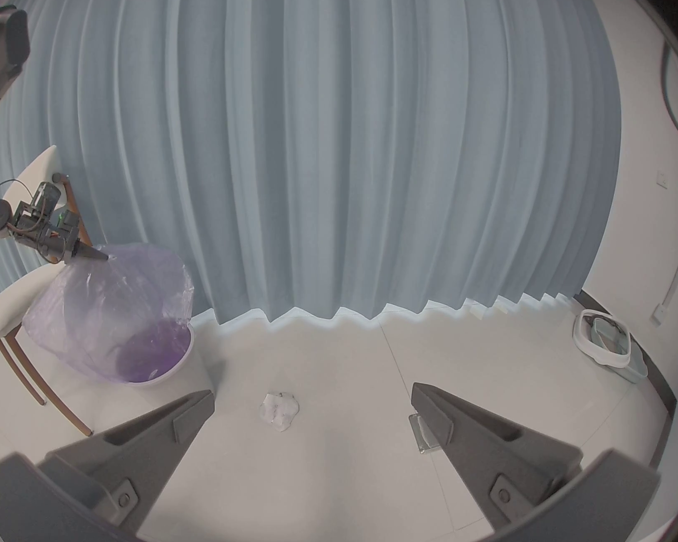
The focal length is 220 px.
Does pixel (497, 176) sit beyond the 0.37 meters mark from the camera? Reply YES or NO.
YES
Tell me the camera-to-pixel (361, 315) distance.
About 0.893 meters.
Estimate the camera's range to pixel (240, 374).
Around 0.603 meters.
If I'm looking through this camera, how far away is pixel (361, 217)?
It's about 0.694 meters away.
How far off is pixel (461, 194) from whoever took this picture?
That's 0.677 meters.
